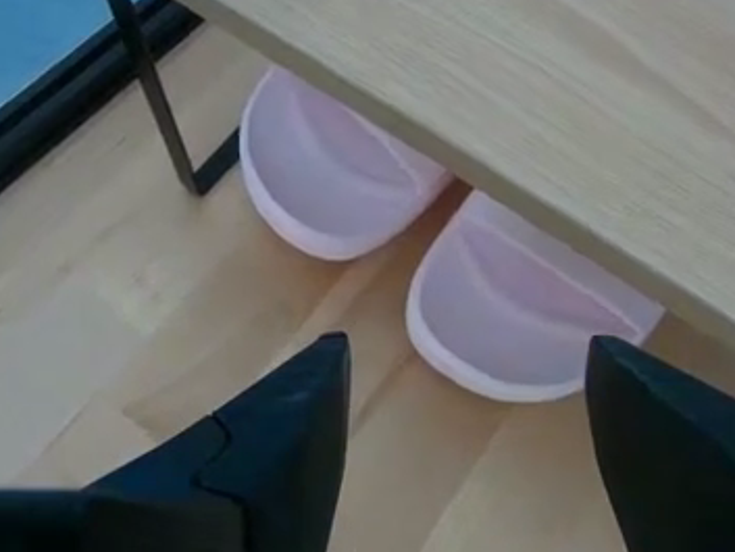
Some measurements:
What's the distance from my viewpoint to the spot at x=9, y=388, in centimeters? 27.7
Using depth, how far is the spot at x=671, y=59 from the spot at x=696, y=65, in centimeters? 0.7
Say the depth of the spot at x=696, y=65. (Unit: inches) 6.6
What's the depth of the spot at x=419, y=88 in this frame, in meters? 0.152
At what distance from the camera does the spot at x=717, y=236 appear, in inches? 6.0
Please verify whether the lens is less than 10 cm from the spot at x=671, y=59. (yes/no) no
